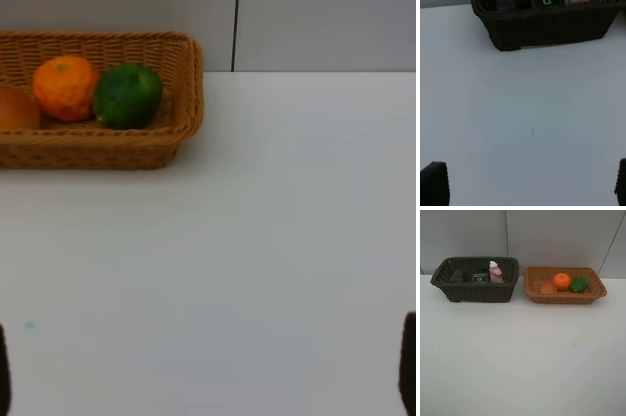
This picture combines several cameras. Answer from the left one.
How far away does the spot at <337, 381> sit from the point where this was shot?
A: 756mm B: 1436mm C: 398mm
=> C
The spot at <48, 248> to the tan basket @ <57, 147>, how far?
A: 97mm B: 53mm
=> A
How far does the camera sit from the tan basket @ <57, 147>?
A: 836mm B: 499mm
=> B
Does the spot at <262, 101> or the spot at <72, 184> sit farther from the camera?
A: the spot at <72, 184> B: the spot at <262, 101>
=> B
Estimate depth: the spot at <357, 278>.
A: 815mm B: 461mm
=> B
